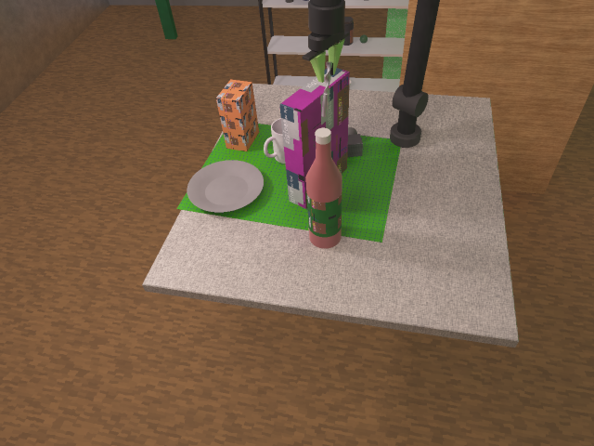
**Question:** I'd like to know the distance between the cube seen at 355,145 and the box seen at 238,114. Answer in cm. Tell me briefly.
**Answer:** ~33 centimeters

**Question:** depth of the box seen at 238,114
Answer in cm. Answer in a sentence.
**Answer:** It's roughly 126 centimeters from the lens.

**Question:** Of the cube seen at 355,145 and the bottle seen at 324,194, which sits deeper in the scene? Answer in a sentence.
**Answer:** The cube sits farther back.

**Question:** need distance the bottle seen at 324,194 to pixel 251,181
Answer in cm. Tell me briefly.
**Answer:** Roughly 34 centimeters.

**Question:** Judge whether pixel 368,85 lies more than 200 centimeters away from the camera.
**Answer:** Yes.

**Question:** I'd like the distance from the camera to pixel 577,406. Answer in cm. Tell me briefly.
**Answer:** Around 169 centimeters.

